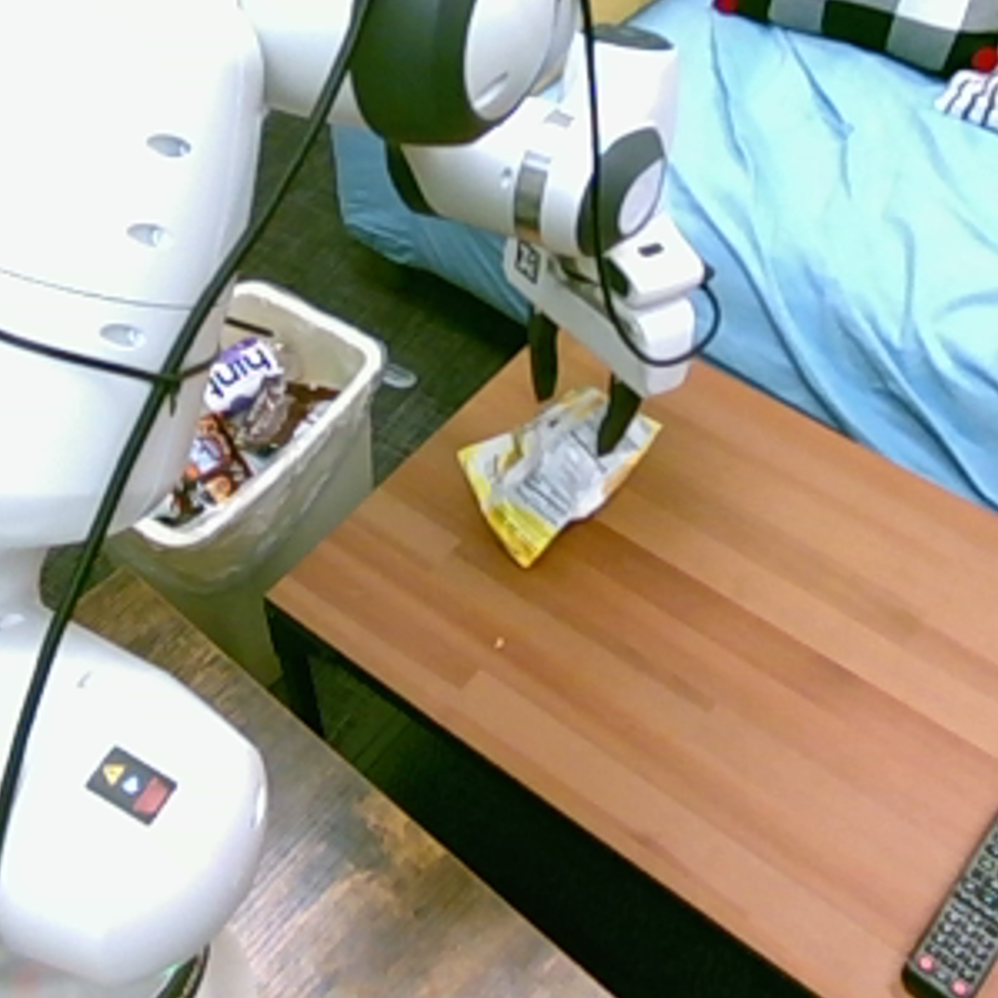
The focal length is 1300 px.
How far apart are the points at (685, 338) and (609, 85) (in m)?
0.205
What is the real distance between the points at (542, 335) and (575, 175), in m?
0.280
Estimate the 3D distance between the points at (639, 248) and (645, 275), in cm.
2.6
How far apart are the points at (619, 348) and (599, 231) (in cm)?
16.3
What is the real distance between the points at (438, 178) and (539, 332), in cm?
26.2
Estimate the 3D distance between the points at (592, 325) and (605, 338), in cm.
1.8
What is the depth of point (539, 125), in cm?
84.9
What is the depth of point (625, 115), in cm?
85.7
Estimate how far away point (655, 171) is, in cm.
86.8
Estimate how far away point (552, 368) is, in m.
1.112
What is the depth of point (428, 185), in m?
0.875
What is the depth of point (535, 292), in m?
1.070
